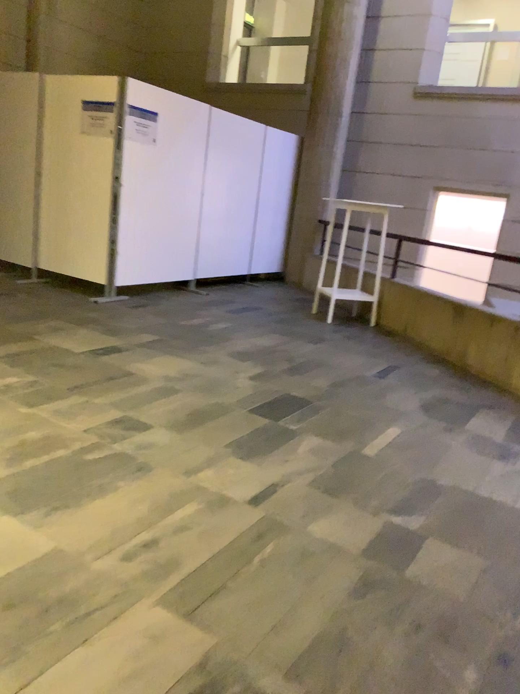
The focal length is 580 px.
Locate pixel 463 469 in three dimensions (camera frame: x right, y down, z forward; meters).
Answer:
(0.96, 0.61, 2.70)

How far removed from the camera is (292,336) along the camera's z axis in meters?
4.82

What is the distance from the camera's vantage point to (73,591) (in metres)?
1.57

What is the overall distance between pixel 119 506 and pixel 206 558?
40 cm

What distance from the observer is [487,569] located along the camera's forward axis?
1.94m

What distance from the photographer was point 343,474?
2480 mm

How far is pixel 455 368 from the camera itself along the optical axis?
4512 millimetres

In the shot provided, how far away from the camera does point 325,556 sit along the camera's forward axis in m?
1.89

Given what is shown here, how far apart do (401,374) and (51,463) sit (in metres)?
2.63

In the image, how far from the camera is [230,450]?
257 cm

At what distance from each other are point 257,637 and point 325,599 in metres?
0.27

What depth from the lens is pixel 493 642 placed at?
1.58 metres

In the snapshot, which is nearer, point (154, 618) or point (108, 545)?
point (154, 618)

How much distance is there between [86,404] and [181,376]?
2.37ft

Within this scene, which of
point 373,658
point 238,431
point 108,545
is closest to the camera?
point 373,658

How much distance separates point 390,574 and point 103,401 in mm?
1681

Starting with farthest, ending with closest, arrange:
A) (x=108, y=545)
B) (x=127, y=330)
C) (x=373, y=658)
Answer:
(x=127, y=330) > (x=108, y=545) > (x=373, y=658)

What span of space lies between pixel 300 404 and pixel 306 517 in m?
1.22

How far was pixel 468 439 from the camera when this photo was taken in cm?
309

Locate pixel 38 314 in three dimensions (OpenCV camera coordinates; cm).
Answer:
(-172, -19, 449)

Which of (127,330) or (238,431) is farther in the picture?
(127,330)

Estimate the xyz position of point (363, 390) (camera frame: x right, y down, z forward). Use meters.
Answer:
(0.66, 0.32, 3.66)

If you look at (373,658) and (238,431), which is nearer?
(373,658)
